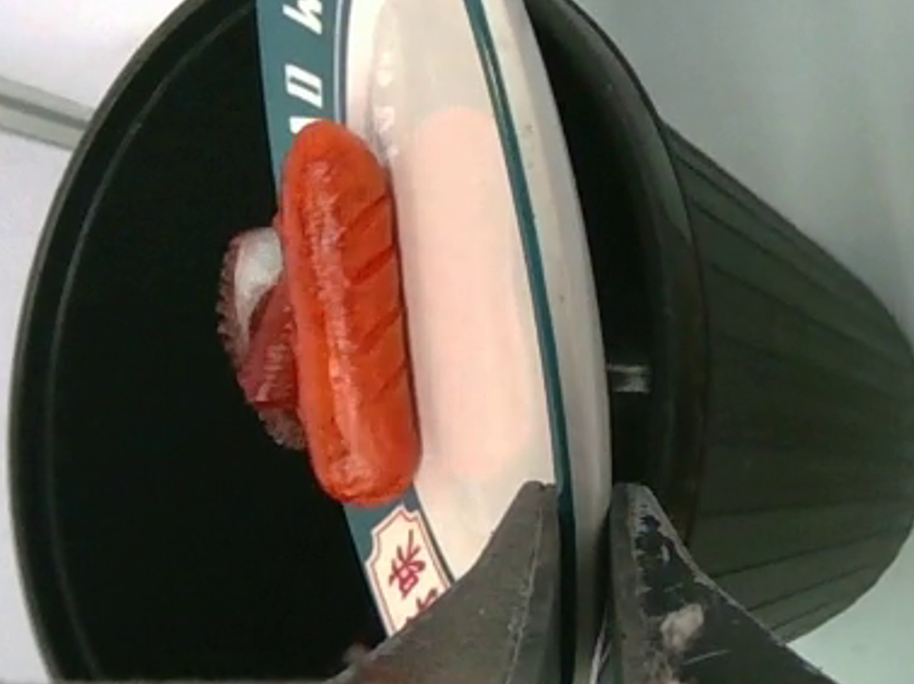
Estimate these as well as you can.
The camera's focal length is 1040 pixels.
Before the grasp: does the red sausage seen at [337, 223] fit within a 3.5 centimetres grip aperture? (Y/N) Y
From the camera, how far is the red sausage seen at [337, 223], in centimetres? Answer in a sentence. It's about 22.0 centimetres away.
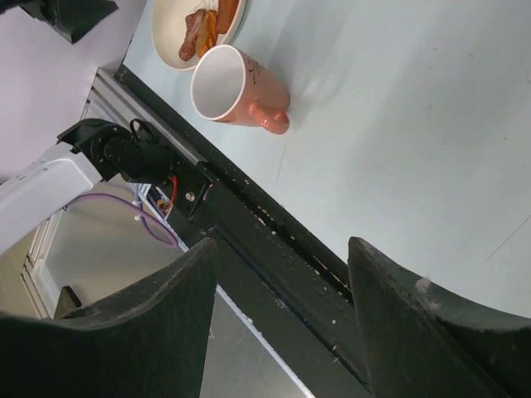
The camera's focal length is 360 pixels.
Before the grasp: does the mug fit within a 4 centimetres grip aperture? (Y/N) N
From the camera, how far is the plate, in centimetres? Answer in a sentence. It's about 57.3 centimetres away.
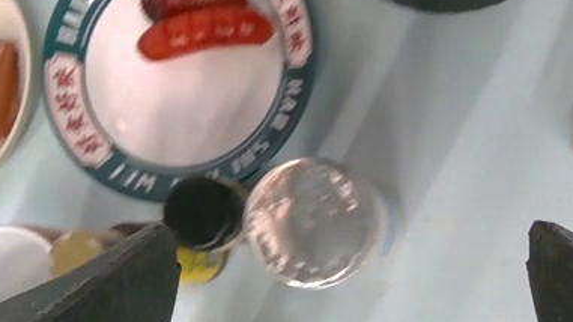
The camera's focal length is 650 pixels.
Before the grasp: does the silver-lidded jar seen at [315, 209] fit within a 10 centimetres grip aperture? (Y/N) Y
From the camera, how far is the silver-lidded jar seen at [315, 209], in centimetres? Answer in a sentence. It's about 28.5 centimetres away.
